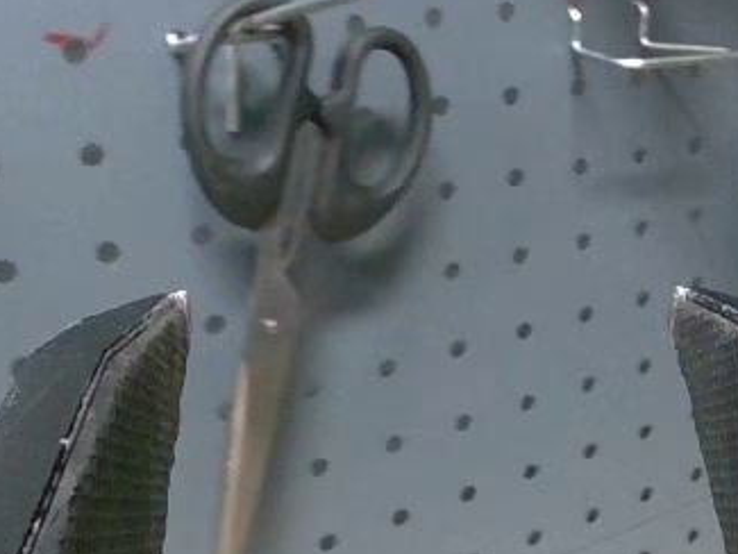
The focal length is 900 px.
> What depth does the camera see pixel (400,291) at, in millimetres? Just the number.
273
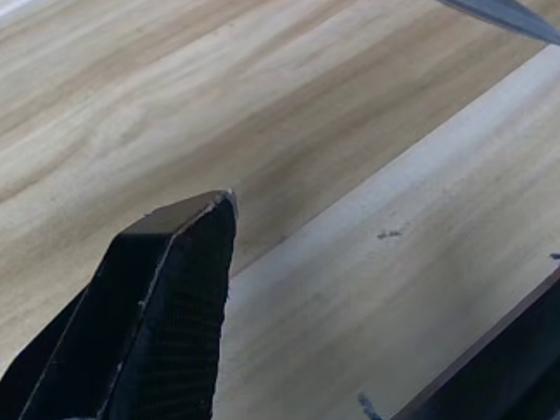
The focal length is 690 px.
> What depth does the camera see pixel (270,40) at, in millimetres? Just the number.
229
